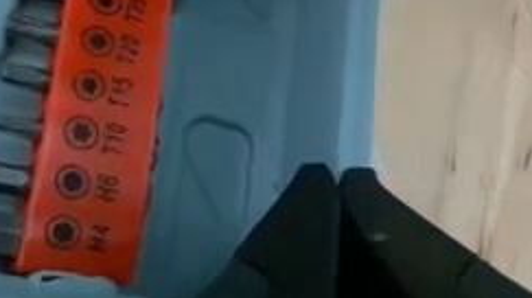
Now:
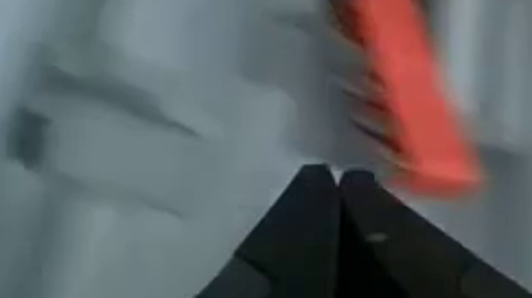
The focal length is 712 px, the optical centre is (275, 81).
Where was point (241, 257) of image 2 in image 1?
on the gripper
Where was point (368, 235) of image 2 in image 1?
on the gripper
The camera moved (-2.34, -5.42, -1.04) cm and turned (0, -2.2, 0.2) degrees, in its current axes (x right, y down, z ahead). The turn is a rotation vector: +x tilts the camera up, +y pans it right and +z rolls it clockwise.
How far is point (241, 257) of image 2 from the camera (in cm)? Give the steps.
In image 1: it moves with the camera, so can't triangulate
Depth ≈ 7.3 cm
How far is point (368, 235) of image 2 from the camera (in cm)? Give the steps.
In image 1: it moves with the camera, so can't triangulate
Depth ≈ 8.0 cm
